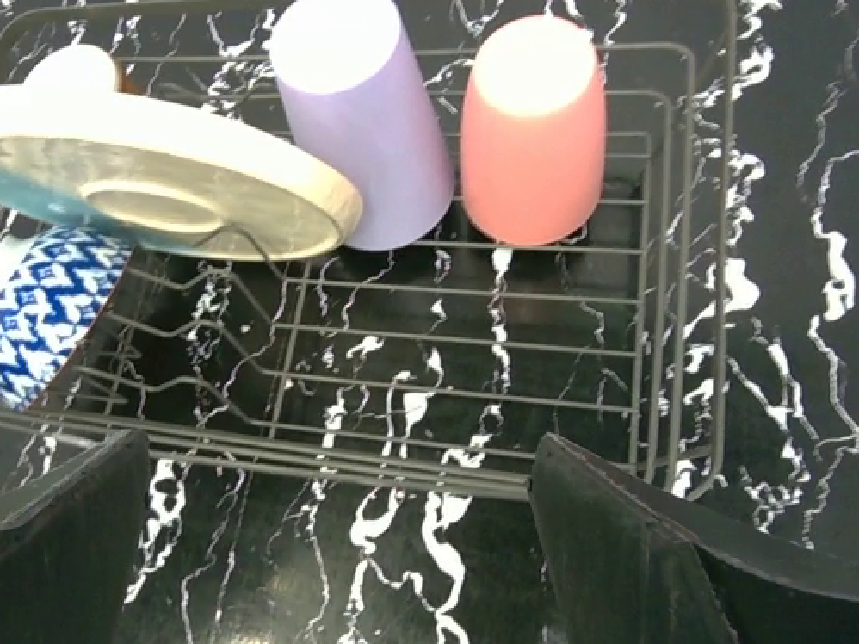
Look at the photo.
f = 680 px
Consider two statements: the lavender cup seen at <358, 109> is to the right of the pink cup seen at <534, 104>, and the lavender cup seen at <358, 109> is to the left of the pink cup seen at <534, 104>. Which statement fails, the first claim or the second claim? The first claim.
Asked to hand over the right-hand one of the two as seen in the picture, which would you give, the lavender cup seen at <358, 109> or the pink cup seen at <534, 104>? The pink cup.
